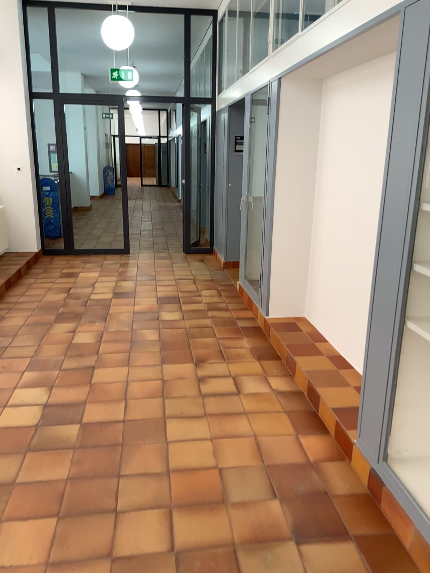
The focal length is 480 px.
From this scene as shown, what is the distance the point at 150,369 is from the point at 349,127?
2267mm

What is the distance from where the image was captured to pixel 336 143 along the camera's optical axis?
366cm

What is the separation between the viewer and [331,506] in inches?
86.2

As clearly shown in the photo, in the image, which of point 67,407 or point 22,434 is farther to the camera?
point 67,407

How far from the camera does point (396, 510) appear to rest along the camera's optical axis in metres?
2.04

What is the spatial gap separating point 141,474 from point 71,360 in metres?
1.50

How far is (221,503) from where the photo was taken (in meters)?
2.19

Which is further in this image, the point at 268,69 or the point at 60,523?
the point at 268,69

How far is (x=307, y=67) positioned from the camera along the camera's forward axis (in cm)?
361

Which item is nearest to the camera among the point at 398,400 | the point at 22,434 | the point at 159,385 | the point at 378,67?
the point at 398,400

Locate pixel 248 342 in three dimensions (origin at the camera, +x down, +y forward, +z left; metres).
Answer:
(0.53, 4.06, -0.29)

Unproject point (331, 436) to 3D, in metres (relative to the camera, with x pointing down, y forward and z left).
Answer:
(0.89, 2.71, -0.67)

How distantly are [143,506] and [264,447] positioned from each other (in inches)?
29.5

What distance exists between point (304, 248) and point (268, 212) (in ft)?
1.51

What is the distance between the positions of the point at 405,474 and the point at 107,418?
65.3 inches

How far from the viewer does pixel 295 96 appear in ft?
12.9

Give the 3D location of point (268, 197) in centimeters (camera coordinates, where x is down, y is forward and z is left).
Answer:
(-76, 435, -50)

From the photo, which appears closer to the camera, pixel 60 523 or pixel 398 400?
pixel 60 523

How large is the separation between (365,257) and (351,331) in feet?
1.80

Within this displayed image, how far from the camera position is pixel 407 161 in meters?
1.97

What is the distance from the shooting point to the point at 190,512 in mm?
2129

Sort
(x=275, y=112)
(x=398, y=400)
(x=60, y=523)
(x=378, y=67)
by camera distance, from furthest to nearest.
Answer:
(x=275, y=112) > (x=378, y=67) > (x=398, y=400) > (x=60, y=523)

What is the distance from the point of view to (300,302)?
14.6ft
